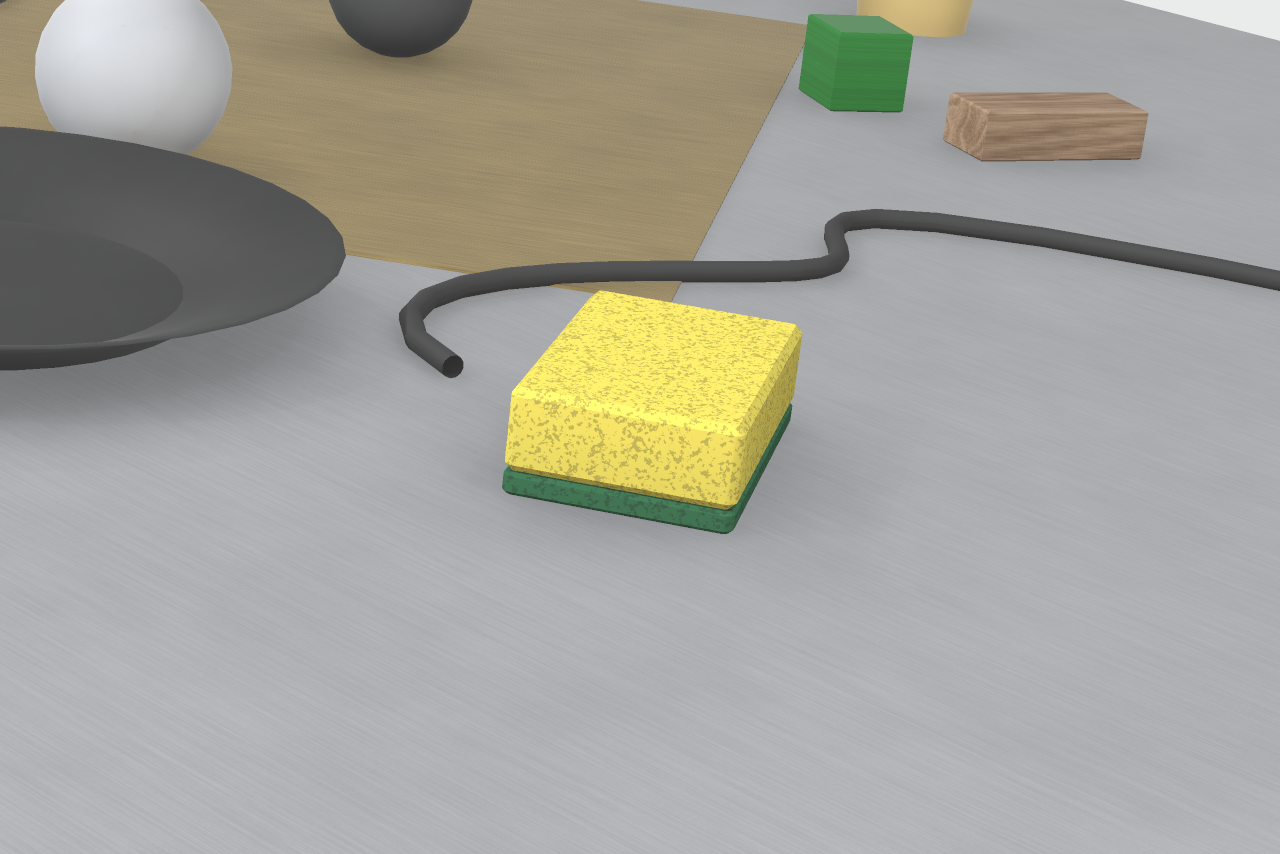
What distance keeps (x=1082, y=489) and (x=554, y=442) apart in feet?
0.485

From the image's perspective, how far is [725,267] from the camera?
2.869 feet

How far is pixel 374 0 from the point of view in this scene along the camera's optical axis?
1.070m

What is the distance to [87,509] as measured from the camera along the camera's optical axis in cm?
65.7

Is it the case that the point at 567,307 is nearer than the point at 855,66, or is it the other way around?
the point at 567,307

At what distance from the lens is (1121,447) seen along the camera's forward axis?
777mm

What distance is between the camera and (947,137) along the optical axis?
1.075 m

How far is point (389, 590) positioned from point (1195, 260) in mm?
402

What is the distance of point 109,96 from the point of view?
88.1cm

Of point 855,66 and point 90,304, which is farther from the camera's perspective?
point 855,66

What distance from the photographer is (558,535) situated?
674 mm

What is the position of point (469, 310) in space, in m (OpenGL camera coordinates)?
(-0.049, 0.034, -0.825)

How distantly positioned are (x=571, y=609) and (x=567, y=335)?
0.112 m

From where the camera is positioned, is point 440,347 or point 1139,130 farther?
point 1139,130

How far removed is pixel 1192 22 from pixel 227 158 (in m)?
0.583

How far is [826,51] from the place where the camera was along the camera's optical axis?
1.104 m

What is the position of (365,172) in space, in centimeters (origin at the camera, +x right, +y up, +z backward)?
(-9.1, 8.5, -94.5)
